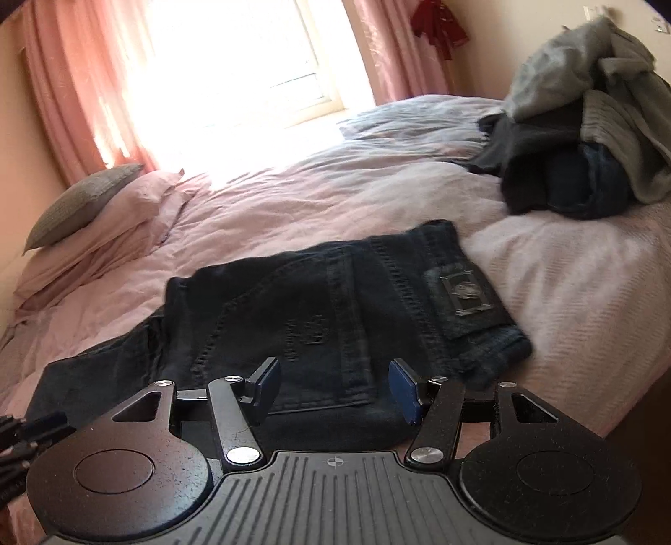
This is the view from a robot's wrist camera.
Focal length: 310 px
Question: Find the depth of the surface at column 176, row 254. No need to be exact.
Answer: 65 cm

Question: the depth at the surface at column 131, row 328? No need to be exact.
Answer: 45 cm

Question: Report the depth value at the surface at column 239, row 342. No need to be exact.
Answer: 28 cm

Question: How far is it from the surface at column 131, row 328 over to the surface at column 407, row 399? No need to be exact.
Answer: 50 cm

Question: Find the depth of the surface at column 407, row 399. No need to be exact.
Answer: 10 cm

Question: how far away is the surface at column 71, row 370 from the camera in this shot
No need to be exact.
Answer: 35 cm

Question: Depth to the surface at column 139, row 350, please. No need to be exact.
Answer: 33 cm

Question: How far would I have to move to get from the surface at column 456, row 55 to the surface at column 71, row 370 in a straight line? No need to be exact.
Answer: 254 cm

